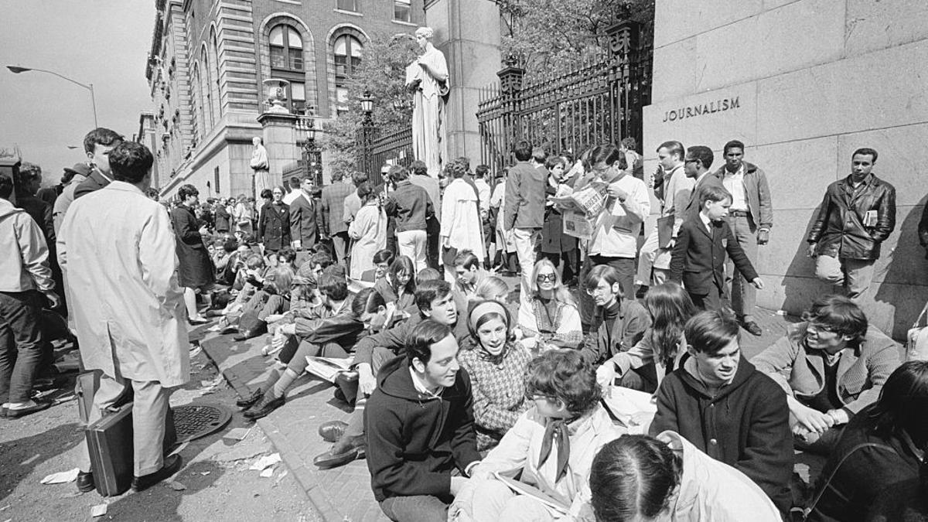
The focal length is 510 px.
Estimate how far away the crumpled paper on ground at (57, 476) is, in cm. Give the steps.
Edge pixels: (39, 482), (78, 474)
True size ~ 30.8 cm
Apparent size = sqrt((78 - 39)**2 + (482 - 474)**2) = 40 px
Depth = focal length * true size / apparent size = 510 * 30.8 / 40 = 392.7 cm
